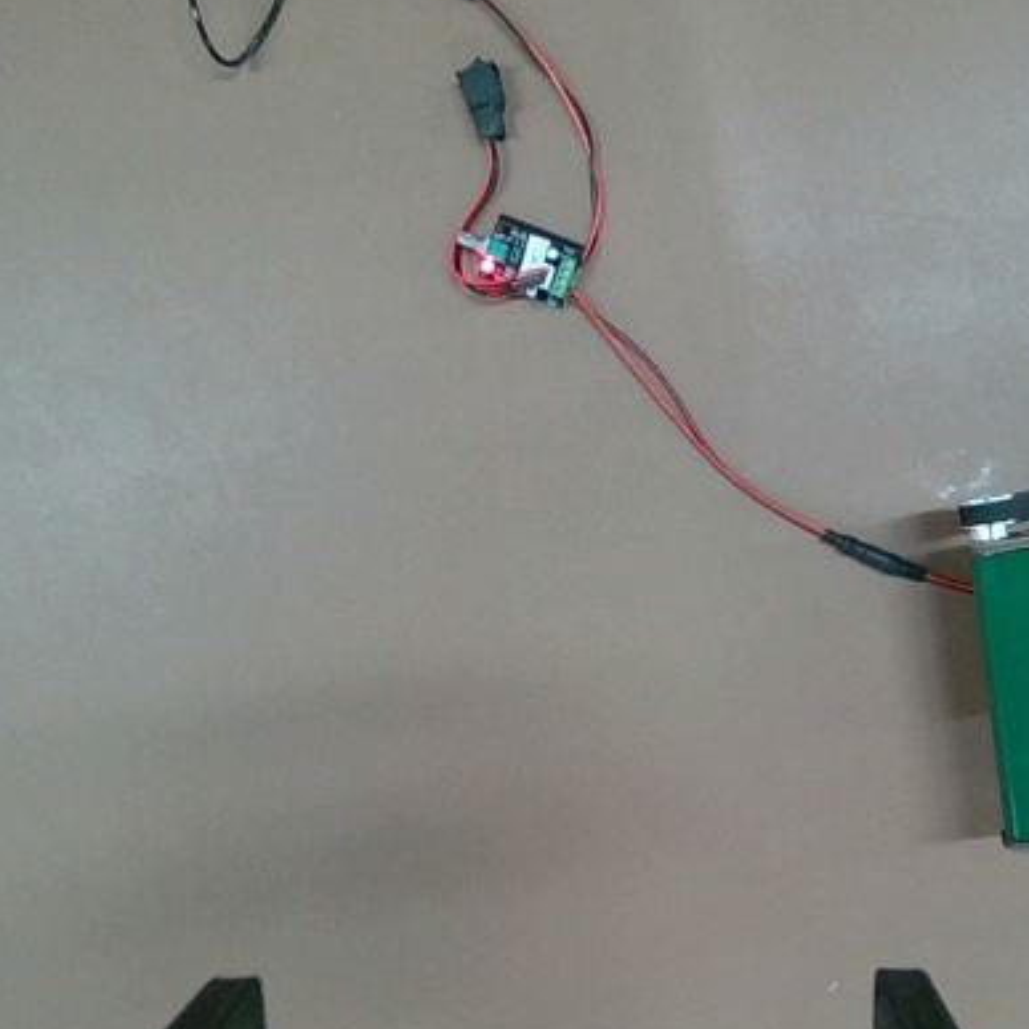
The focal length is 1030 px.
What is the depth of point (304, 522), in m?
0.582
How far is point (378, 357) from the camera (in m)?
0.567
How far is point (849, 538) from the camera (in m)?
0.568
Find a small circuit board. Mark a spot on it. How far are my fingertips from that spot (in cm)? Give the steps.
Where the fingertips would meet: at (576, 996), depth ≈ 16.4 cm
Small circuit board: at (517, 248), depth ≈ 54.6 cm
Ahead = object depth − fingertip depth = 54.6 − 16.4 = 38.2 cm
Right of the fingertips ≈ -5.6 cm
Down from the fingertips ≈ -25.2 cm
Distance = √(ahead² + right² + down²) = √(38.2² + (-5.6)² + (-25.2)²) = 46.1 cm
